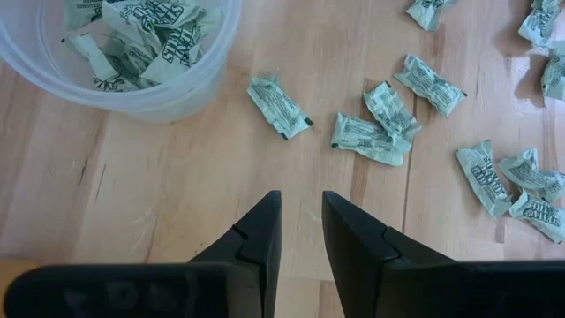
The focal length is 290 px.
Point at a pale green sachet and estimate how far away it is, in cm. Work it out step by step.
Position in the image: (385, 104)
Endpoints: (375, 88), (412, 142)
Apparent span = sqrt((412 - 375)**2 + (142 - 88)**2) = 65 px
Physical span ~ 5.0 cm
Depth = focal length * physical span / apparent span = 290 * 5.0 / 65 = 22.3 cm
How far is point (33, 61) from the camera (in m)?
0.117
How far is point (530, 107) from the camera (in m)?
0.243
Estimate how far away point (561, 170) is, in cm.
24.0
